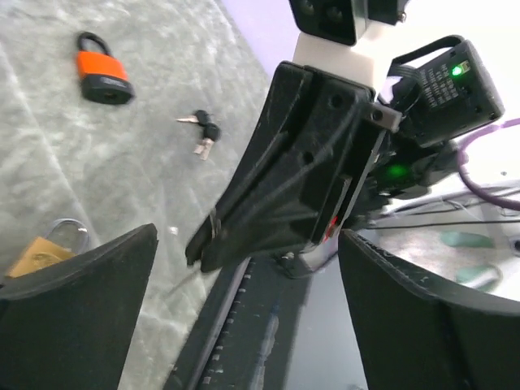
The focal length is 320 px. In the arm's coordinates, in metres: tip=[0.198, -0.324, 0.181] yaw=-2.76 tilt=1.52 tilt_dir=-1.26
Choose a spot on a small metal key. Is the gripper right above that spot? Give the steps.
Small metal key: pixel (212, 130)
Where the gripper would land: (216, 246)
Offset right in the picture ≈ 0.084 m
Offset up in the picture ≈ 0.234 m
Picture right, in the arm's axes = (cos(yaw), sin(yaw)) = (cos(-2.76), sin(-2.76)) = (-0.928, -0.372)
Picture up, in the arm's axes = (-sin(yaw), cos(yaw)) = (0.372, -0.928)
Move = offset right × picture right + offset up × picture up = 0.084 × (-0.928, -0.372) + 0.234 × (0.372, -0.928) = (0.009, -0.248) m
New position = tip + move = (0.198, -0.324) + (0.009, -0.248) = (0.207, -0.572) m
Distance to move = √(0.009² + (-0.248)²) = 0.248 m
Lined up (within 0.02 m)? 0.248 ≥ 0.02, so no
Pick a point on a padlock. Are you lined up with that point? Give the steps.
Padlock: pixel (106, 84)
Where the gripper would land: (216, 246)
Offset right in the picture ≈ -0.051 m
Offset up in the picture ≈ 0.176 m
Picture right, in the arm's axes = (cos(yaw), sin(yaw)) = (cos(-2.76), sin(-2.76)) = (-0.928, -0.372)
Picture up, in the arm's axes = (-sin(yaw), cos(yaw)) = (0.372, -0.928)
Move = offset right × picture right + offset up × picture up = -0.051 × (-0.928, -0.372) + 0.176 × (0.372, -0.928) = (0.113, -0.144) m
New position = tip + move = (0.198, -0.324) + (0.113, -0.144) = (0.311, -0.468) m
Distance to move = √(0.113² + (-0.144)²) = 0.183 m
Lined up (within 0.02 m)? 0.183 ≥ 0.02, so no
